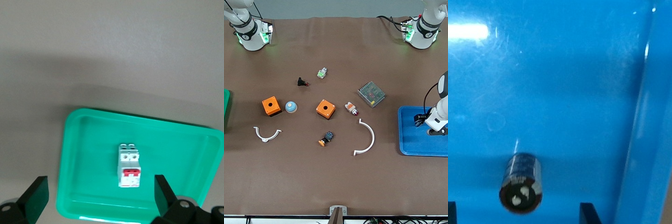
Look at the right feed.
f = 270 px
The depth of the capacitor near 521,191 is seven inches.
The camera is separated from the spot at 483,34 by eight inches.
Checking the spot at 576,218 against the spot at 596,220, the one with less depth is the spot at 596,220.
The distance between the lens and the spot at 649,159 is eight inches.
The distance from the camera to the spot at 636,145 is nine inches.
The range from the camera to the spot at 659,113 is eight inches.
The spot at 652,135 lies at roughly eight inches from the camera.
